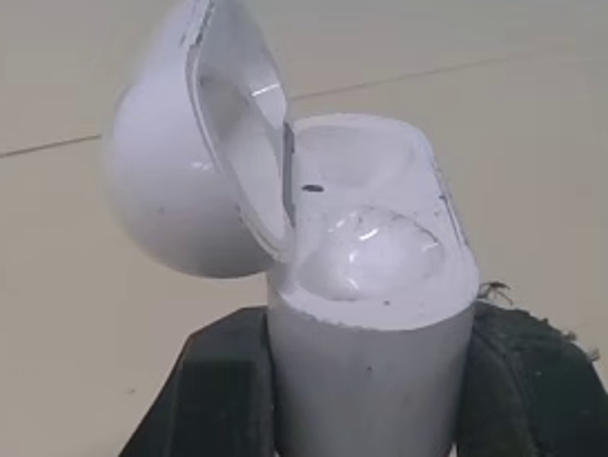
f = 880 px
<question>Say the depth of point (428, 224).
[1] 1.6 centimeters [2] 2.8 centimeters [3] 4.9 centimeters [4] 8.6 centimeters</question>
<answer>4</answer>
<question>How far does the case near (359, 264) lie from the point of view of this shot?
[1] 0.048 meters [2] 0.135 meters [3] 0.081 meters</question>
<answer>3</answer>
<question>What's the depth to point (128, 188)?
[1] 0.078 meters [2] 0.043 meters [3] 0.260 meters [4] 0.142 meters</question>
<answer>1</answer>
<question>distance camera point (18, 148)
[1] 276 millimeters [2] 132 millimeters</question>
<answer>1</answer>
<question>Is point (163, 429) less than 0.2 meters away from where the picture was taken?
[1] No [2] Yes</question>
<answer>2</answer>
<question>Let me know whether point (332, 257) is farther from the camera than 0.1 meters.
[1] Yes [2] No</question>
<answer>2</answer>
